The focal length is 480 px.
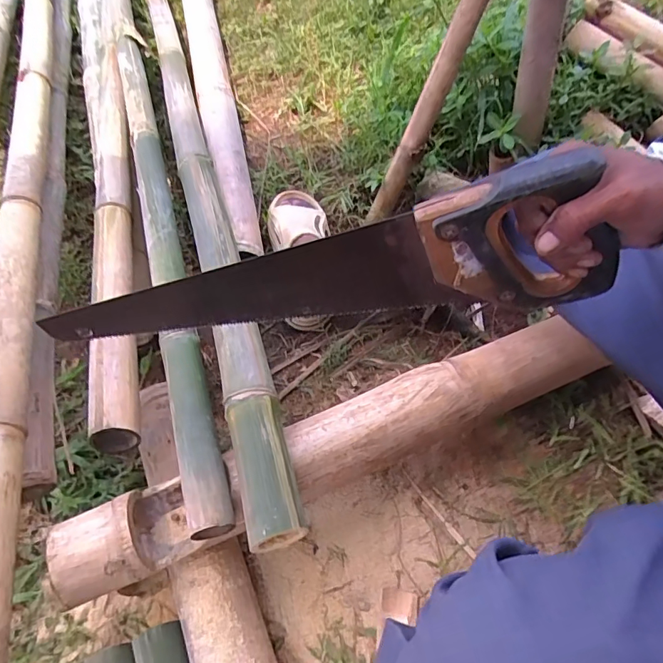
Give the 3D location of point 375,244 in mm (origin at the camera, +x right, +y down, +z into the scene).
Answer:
(35, -69, 379)

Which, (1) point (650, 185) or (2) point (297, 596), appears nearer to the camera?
(1) point (650, 185)

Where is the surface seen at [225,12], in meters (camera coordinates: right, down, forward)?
(-0.267, -0.804, 1.201)

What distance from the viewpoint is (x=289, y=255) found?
387 mm

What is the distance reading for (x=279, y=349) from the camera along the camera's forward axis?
81.0 cm

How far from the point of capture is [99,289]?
66.2 centimetres

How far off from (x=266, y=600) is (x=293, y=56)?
1.047m

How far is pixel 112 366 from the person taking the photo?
1.938ft

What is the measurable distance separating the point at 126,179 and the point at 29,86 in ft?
1.113

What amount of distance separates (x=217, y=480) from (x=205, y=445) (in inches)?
1.61

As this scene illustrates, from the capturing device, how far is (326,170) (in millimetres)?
933

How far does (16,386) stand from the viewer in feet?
1.842

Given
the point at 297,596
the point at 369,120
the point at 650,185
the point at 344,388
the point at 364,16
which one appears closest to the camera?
the point at 650,185

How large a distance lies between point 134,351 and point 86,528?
0.693 ft

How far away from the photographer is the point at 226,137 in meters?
0.886

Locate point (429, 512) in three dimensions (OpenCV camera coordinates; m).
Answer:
(0.129, 0.237, 0.626)

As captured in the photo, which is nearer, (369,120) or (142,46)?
(369,120)

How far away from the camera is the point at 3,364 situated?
0.565m

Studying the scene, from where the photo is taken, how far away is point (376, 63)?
0.953 m

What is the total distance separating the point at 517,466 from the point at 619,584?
491 mm

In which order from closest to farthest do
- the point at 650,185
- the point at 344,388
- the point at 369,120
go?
the point at 650,185 < the point at 344,388 < the point at 369,120

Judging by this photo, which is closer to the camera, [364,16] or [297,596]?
[297,596]

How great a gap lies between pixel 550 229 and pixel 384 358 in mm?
452
